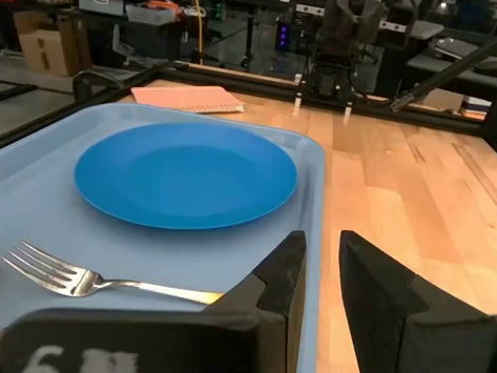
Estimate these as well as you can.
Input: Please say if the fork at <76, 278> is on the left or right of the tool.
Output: Left.
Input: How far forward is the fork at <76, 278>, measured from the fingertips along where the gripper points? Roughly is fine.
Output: 13 cm.
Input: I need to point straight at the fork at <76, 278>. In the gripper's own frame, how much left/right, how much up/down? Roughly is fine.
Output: 18 cm left; 10 cm down.
